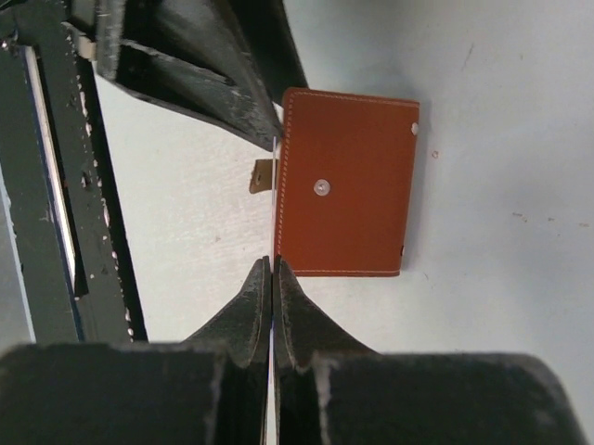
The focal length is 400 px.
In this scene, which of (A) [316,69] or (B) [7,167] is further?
(B) [7,167]

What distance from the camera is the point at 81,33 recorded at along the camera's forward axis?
16.3 centimetres

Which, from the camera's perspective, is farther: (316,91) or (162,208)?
(162,208)

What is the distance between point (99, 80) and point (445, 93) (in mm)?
274

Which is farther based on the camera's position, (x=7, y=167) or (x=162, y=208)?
(x=7, y=167)

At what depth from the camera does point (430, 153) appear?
0.245 m

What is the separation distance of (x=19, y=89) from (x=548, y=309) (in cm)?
45.2

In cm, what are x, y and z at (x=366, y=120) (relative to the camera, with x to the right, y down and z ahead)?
(3.8, -5.6, 22.2)

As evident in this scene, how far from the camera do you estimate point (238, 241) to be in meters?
0.294

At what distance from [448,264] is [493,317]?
39 millimetres

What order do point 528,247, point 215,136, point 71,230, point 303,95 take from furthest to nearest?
point 71,230 > point 215,136 > point 528,247 > point 303,95

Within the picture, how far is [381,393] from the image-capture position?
0.031 m

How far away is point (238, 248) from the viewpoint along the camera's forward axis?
0.294 meters

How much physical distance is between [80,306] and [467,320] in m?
0.316

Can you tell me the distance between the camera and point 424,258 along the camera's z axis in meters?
0.250

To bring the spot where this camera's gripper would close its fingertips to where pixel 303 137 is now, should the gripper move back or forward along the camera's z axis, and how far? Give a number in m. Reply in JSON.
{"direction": "forward", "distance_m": 0.065}

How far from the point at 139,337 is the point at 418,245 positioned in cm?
23.9

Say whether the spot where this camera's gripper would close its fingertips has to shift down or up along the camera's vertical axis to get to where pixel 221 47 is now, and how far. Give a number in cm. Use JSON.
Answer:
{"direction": "up", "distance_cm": 9.0}

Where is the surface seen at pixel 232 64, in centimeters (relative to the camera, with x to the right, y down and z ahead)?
(-2.7, -6.7, 16.8)

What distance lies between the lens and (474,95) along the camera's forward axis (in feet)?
0.771

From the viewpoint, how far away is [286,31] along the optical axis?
0.197 meters

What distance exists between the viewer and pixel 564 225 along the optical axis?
224 millimetres

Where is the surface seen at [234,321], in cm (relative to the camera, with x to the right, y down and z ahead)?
(-1.4, 2.2, 8.8)

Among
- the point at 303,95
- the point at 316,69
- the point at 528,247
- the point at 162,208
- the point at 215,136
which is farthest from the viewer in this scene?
the point at 162,208

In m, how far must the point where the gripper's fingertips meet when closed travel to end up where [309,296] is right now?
0.134

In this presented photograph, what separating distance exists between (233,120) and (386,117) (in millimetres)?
89

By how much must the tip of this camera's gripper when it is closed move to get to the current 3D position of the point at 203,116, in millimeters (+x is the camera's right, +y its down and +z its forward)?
(-34, -67, 36)
